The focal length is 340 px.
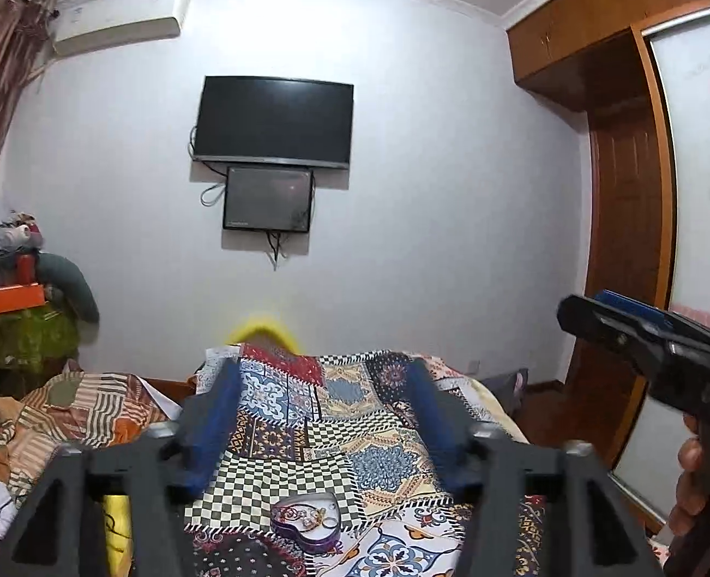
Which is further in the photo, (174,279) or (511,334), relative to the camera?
(511,334)

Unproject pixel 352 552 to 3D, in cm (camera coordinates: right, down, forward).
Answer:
(0.6, 33.3, 32.7)

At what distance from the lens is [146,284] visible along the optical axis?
139.7 centimetres

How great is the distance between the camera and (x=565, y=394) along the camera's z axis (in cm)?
193.4

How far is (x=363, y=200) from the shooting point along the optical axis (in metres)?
1.572

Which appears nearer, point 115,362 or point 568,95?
point 115,362

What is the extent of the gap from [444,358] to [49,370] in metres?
1.915

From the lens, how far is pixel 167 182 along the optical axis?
134.2cm

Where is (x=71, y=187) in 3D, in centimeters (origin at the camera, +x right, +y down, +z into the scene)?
(-144.4, -51.6, 120.3)

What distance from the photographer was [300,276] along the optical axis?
156.8cm

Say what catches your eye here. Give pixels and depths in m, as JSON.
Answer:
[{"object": "patchwork blanket", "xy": [378, 452], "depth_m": 0.569}]

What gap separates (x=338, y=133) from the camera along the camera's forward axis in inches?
56.15

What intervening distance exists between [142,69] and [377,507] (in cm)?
198.7

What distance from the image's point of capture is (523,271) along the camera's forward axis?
185.6 cm

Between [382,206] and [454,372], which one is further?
[382,206]

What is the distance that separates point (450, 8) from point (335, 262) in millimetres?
1757

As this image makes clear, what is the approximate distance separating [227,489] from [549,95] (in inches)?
98.71

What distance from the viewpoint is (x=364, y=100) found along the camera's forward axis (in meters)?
1.484
